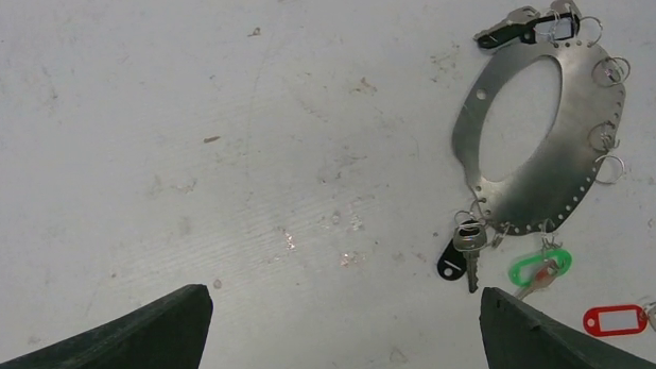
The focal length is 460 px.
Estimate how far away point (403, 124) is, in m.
0.358
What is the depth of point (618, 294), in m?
0.351
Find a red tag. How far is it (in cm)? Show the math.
Pixel: (616, 320)
Opposite edges: (583, 323), (647, 318)
Apparent size = sqrt((647 - 583)**2 + (323 - 318)**2) = 64 px
Actual size ~ 5.0 cm
Depth = focal length * actual size / apparent size = 460 * 5.0 / 64 = 35.9 cm
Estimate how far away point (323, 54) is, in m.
0.361
